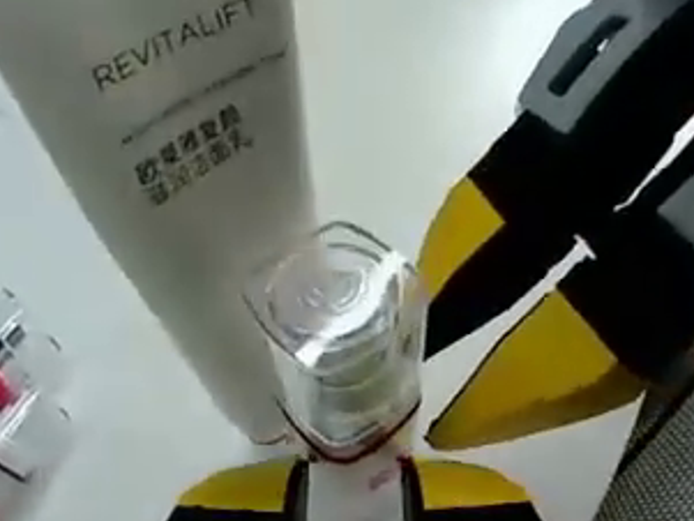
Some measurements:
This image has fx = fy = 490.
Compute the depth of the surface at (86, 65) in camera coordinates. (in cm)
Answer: The depth is 5.9 cm.
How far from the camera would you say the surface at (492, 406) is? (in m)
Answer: Approximately 0.089 m.
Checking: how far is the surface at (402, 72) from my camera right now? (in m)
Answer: The camera is 0.389 m from the surface at (402, 72).
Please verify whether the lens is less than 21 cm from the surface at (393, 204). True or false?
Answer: False.
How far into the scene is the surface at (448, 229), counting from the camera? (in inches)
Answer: Close to 4.4 in.
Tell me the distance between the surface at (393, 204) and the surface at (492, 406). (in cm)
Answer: Somewhere around 19.7 cm.
